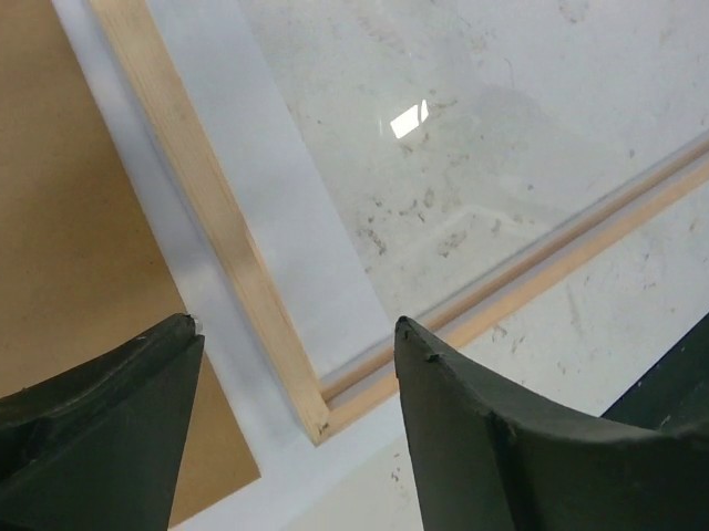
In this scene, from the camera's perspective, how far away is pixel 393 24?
0.232 metres

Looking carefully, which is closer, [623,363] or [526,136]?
[526,136]

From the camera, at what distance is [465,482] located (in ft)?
0.267

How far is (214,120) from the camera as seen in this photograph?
20.1cm

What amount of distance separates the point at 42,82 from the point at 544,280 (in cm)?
27.8

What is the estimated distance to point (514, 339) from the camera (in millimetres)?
332

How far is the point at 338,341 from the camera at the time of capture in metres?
0.262

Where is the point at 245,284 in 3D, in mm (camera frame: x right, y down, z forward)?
(-48, 8, 207)

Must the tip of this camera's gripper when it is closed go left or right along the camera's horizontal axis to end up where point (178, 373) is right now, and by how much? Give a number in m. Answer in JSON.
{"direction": "left", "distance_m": 0.027}

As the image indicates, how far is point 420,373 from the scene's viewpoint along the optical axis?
11.4 centimetres

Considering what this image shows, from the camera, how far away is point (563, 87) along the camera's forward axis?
29.7 cm

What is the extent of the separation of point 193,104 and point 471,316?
0.625 ft

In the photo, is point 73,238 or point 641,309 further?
point 641,309

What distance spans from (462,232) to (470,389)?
0.674 feet

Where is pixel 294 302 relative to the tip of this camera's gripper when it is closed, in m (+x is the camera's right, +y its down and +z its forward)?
(-0.012, 0.000, 0.094)

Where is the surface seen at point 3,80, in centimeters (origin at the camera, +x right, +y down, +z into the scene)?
(-12.5, -6.6, 15.9)

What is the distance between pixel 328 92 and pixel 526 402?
0.179 metres

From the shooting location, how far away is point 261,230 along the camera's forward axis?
0.737 feet

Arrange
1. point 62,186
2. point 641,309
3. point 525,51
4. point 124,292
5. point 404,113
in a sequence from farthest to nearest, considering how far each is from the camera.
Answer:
point 641,309 → point 525,51 → point 404,113 → point 124,292 → point 62,186

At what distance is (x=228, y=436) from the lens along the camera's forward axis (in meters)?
0.240

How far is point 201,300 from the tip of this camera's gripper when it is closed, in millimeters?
86

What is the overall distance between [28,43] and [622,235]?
0.343 m

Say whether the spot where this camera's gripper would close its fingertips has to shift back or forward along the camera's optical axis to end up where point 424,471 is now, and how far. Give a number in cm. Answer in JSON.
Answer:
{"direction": "back", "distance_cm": 3.8}

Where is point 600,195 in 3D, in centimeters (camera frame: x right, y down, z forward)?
(16.5, -4.7, 33.8)

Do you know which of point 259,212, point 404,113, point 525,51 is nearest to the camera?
point 259,212

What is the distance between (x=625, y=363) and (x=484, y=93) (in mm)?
266

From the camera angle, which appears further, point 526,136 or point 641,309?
point 641,309
